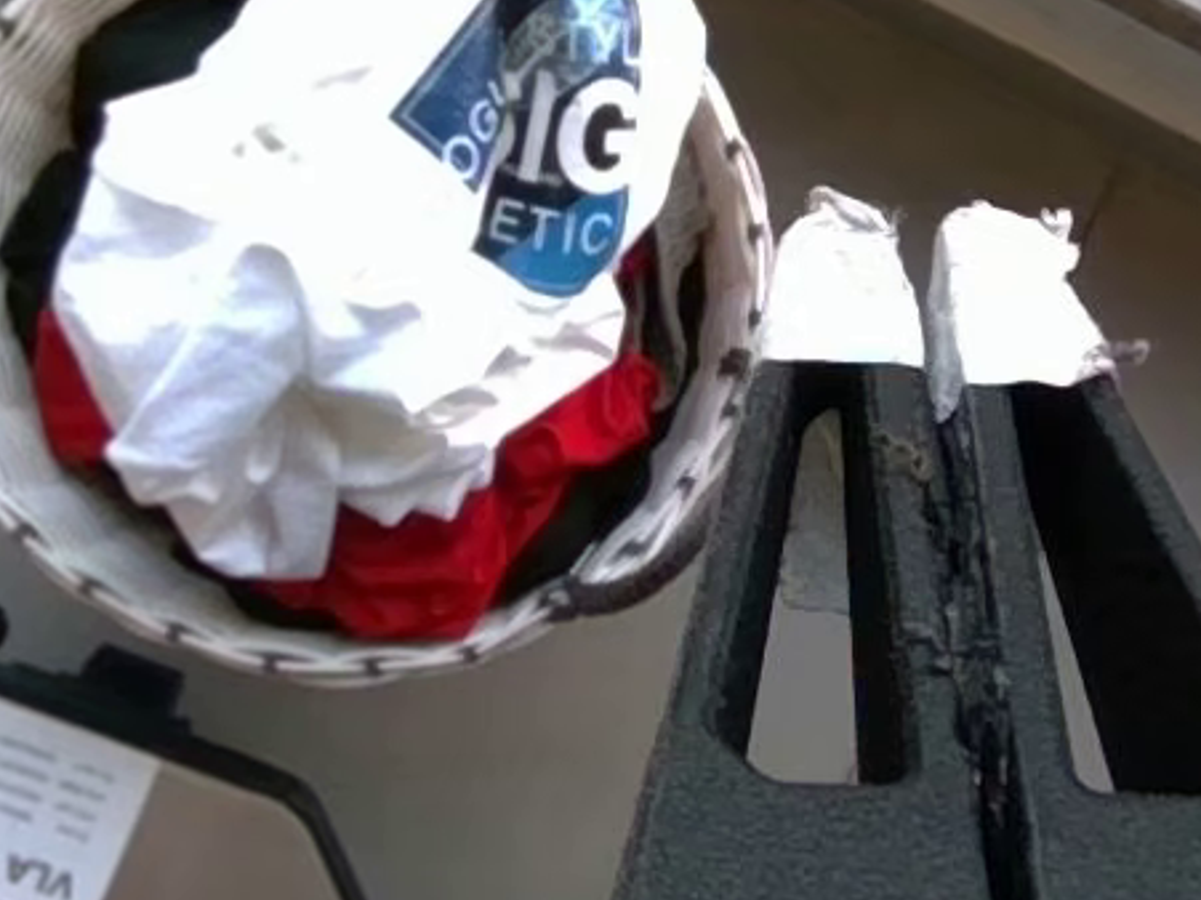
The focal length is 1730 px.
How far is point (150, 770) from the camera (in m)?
0.86
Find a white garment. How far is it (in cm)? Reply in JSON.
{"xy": [366, 214], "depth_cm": 67.5}
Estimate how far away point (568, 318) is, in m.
0.75
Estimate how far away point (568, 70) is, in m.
0.71
